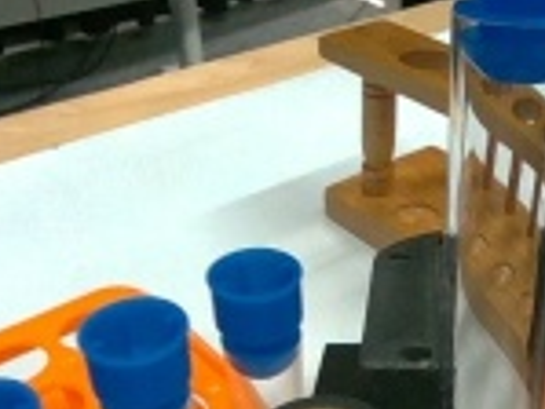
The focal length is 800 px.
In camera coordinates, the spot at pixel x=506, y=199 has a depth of 7.0 cm.
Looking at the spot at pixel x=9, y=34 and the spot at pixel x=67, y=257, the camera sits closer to the spot at pixel x=67, y=257.
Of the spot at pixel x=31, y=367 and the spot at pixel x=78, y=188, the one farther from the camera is the spot at pixel x=78, y=188.
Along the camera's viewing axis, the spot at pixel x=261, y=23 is 242.2 cm out.
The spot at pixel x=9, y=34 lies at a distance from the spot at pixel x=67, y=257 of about 200.5 cm.
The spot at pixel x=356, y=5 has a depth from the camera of 253.5 cm.
